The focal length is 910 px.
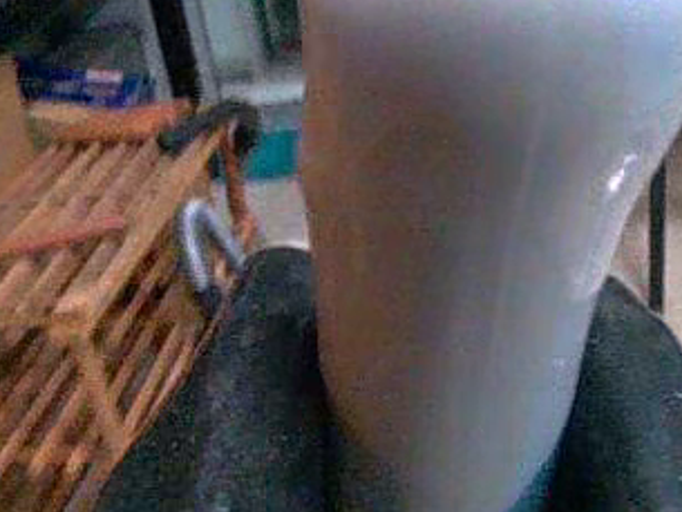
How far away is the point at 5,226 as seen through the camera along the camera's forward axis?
1051mm

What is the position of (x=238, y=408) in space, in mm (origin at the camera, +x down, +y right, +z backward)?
(11, -7, -65)

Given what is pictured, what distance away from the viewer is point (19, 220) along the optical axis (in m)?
1.058

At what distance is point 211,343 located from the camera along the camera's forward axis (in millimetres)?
74

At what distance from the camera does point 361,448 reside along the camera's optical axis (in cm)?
6.7

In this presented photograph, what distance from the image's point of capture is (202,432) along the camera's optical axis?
2.54 inches

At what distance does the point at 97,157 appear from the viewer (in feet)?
3.976

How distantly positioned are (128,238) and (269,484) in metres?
0.930

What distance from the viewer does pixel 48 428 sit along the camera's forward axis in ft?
3.355

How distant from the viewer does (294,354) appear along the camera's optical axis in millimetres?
70

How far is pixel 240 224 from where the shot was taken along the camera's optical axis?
1335 millimetres

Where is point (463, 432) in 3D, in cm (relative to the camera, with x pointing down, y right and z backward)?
(1.2, 0.8, -6.3)

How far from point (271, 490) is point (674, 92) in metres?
0.037

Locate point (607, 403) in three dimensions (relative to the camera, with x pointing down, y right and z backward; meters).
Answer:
(0.011, 0.020, -0.069)

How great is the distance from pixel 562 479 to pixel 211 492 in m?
0.028
